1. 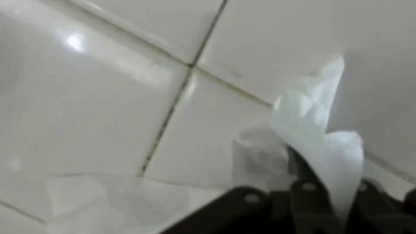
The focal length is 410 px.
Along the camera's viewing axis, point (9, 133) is 19.4 cm out.
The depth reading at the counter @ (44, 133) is 19.0 cm.
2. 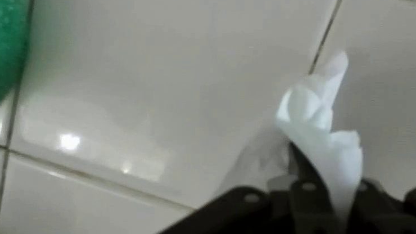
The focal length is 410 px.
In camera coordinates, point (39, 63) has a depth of 17.3 cm.
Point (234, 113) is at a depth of 16.9 cm.
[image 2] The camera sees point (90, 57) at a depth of 16.9 cm.
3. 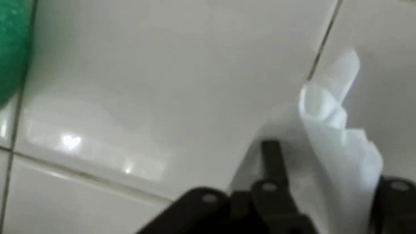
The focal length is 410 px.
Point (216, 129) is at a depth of 17.3 cm.
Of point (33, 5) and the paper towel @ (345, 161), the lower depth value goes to the paper towel @ (345, 161).
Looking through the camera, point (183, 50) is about 16.5 cm away.
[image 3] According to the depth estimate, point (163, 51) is 16.6 cm from the camera.
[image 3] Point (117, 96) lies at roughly 17.4 cm from the camera.
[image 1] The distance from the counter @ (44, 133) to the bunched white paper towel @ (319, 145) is 12.2 cm.
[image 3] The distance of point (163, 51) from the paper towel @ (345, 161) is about 8.1 cm.
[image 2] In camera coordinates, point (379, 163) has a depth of 16.7 cm.
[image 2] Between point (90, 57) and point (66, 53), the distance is 1.0 cm.
